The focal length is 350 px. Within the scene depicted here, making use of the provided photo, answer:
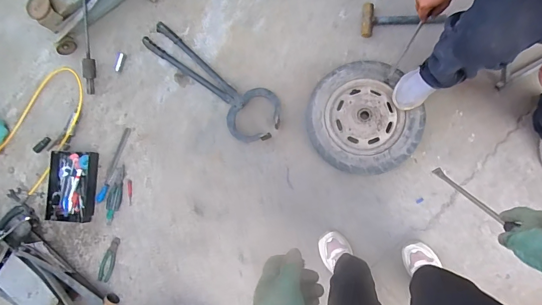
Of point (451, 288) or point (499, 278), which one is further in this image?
point (499, 278)

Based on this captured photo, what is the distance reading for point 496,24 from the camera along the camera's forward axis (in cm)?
70.2

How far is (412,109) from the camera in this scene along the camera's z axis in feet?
3.924

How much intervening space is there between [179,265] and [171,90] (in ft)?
2.233

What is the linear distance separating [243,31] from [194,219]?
75.6 cm

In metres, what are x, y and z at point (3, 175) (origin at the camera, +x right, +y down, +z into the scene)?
(-1.113, 0.095, 1.469)

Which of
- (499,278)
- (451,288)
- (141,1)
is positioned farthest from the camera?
(141,1)

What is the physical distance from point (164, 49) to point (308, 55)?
0.566m

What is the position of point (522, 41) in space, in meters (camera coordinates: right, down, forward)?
(0.519, -0.229, 0.727)

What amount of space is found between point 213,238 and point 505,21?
1117 millimetres

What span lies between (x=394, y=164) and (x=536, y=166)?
0.478 metres

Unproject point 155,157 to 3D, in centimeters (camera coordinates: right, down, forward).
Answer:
(-46.3, 2.1, 141.9)

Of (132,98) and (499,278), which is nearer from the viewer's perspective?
(499,278)

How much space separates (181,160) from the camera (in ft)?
4.597

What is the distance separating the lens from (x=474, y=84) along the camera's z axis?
1224 millimetres

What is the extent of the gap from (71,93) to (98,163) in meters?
0.297

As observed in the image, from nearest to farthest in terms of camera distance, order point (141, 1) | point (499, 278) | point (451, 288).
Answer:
1. point (451, 288)
2. point (499, 278)
3. point (141, 1)

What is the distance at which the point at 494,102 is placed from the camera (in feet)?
4.010

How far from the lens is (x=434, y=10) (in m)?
0.935

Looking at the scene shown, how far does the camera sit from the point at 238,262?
52.30 inches

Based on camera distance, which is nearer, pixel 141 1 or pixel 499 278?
pixel 499 278

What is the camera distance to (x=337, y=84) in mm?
1232

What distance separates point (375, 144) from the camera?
1.219m
